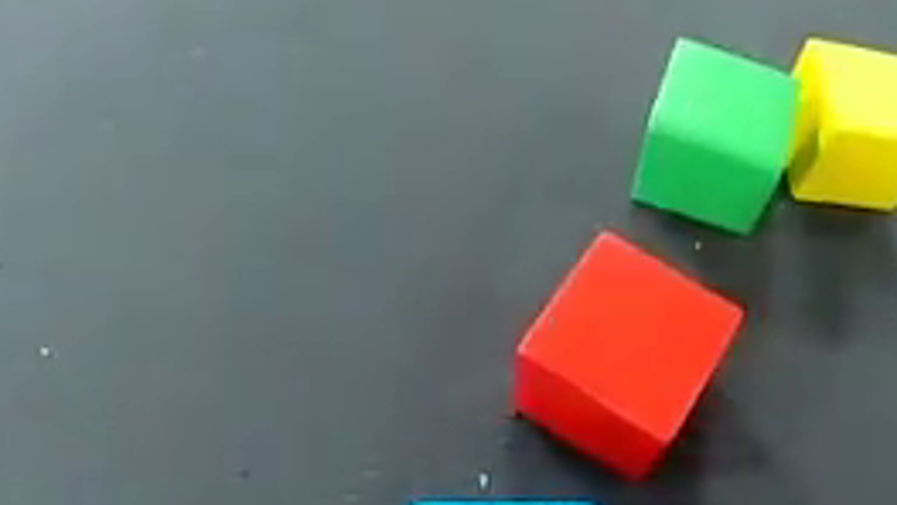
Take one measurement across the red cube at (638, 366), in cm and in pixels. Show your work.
Physical size ≈ 2.9 cm
Opposite edges: (543, 310), (693, 399)
Apparent size = √((693 - 543)² + (399 - 310)²) = 174 px
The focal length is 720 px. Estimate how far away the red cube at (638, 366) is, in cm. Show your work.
Depth = focal length × physical size / apparent size = 720 × 2.9 / 174 = 12.0 cm
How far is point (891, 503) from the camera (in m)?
0.14
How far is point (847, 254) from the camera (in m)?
0.17
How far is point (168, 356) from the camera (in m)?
0.15
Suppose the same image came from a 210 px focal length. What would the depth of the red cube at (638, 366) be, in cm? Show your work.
Depth = focal length × physical size / apparent size = 210 × 2.9 / 174 = 3.5 cm
